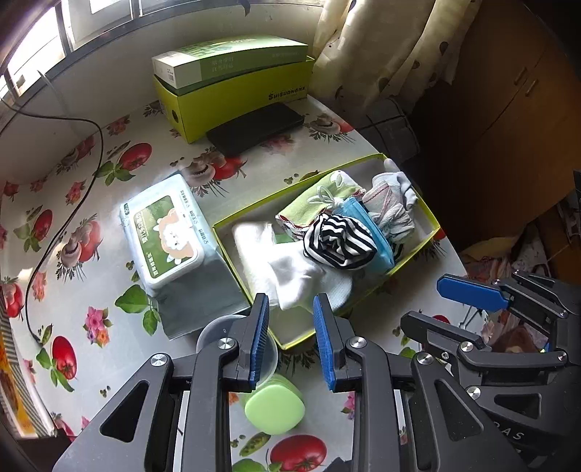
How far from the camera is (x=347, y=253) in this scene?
0.204 meters

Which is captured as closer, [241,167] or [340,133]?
[241,167]

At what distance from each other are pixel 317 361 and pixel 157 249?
0.206m

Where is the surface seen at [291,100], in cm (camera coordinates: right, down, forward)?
(0.5, -29.5, 39.2)

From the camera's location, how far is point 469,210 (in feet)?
2.443

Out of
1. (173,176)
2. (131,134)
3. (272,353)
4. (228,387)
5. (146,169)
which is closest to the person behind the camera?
(228,387)

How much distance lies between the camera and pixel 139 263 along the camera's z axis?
7.03 inches

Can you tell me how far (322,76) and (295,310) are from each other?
0.457m

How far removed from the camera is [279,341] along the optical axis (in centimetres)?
22.6

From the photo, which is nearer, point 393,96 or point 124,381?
point 124,381

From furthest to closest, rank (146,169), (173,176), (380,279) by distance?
(146,169) → (380,279) → (173,176)

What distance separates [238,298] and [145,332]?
0.426ft

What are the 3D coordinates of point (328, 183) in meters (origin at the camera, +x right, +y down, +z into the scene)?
(0.049, -0.075, 0.269)

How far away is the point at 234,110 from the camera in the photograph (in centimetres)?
32.4

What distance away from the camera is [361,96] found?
423mm

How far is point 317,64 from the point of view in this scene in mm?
359

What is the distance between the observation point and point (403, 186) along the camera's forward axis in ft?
0.905

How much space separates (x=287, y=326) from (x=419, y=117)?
0.938 metres

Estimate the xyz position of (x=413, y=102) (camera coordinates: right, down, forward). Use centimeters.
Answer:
(48.5, -55.1, 64.2)

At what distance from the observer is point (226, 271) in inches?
8.02

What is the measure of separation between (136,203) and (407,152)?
78.1cm

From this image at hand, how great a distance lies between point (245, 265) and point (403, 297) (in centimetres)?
21.1

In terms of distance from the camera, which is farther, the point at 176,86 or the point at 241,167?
the point at 241,167
